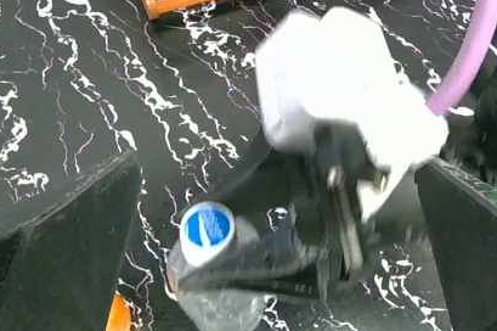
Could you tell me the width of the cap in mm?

28 millimetres.

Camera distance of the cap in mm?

254 millimetres.

